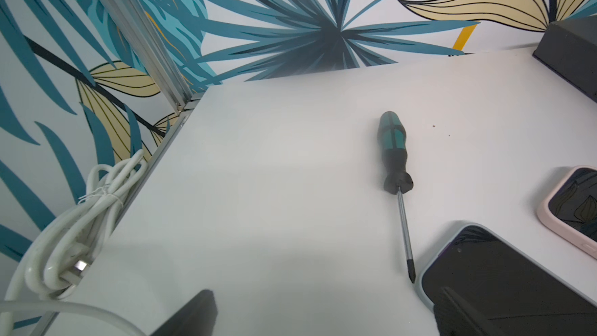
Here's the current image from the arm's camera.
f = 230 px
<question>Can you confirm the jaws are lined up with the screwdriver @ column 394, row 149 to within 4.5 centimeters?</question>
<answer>no</answer>
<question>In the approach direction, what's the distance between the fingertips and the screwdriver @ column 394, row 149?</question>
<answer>14.2 centimeters</answer>
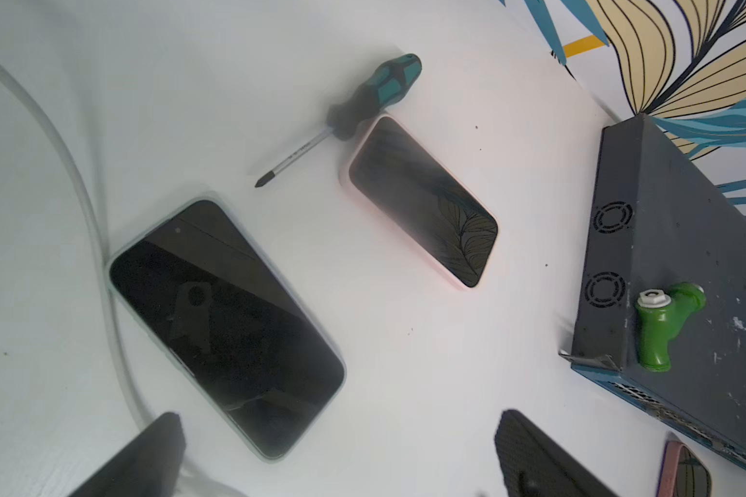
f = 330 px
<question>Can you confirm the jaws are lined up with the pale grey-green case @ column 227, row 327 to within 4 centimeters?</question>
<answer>no</answer>
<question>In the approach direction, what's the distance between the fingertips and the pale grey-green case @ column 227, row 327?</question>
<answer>9.1 centimeters</answer>
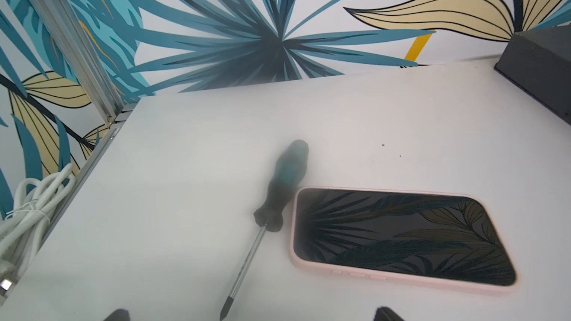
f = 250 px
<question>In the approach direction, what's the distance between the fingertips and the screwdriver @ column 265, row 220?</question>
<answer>11.5 centimeters</answer>
